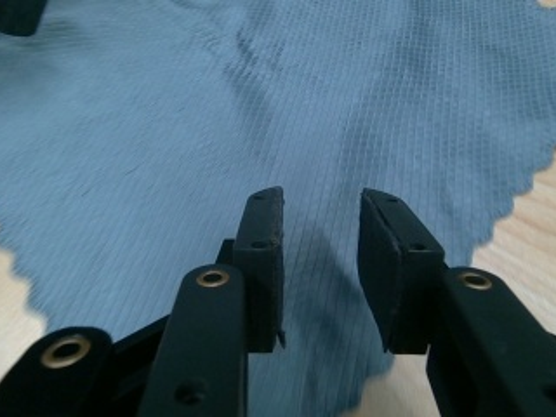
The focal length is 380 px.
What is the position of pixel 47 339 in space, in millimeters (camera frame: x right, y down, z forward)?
(-36, 20, 59)

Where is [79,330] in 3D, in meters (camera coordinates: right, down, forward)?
(-0.032, 0.020, 0.062)

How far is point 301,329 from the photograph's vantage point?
111 millimetres

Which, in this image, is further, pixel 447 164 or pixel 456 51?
pixel 456 51

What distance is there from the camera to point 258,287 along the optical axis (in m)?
0.07

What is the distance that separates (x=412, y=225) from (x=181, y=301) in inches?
1.95

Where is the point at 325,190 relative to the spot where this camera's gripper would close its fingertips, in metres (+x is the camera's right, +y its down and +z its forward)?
(0.004, -0.013, 0.021)

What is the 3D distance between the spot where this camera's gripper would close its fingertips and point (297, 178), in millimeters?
31

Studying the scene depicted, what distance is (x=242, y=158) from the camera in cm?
14.2

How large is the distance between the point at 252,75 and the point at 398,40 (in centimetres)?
6.9

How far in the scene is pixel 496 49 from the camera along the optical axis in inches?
6.47

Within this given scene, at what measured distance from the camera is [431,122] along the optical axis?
14.6cm

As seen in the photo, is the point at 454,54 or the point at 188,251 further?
the point at 454,54

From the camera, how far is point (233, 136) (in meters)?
0.15

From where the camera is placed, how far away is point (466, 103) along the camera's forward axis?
5.91 inches

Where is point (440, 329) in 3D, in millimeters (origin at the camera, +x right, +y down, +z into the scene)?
(30, 22, 68)

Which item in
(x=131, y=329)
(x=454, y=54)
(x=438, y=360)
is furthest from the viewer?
(x=454, y=54)

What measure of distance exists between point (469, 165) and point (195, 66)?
0.12 meters

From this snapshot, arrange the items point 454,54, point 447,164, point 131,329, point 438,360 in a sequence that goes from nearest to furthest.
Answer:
point 438,360, point 131,329, point 447,164, point 454,54

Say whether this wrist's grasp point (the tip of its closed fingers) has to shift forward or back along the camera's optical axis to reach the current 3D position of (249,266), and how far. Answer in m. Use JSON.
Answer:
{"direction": "back", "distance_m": 0.039}

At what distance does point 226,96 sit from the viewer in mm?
157

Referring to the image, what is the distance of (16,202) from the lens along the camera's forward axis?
0.14 meters

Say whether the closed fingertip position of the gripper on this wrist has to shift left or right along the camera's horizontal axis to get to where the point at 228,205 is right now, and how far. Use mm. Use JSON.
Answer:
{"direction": "left", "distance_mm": 30}

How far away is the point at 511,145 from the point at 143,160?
0.14 metres

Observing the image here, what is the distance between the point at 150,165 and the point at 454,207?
0.11m

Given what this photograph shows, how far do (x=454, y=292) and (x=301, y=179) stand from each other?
79 millimetres

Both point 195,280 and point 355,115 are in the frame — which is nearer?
point 195,280
